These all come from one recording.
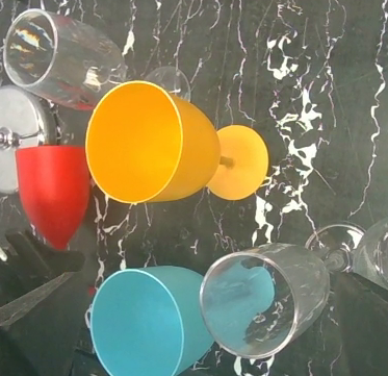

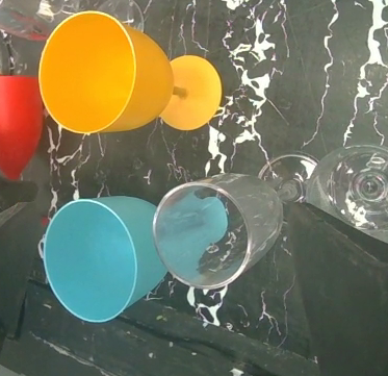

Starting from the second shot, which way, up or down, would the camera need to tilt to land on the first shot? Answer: up
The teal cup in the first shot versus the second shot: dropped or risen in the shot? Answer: dropped
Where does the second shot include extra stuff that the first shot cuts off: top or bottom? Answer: bottom
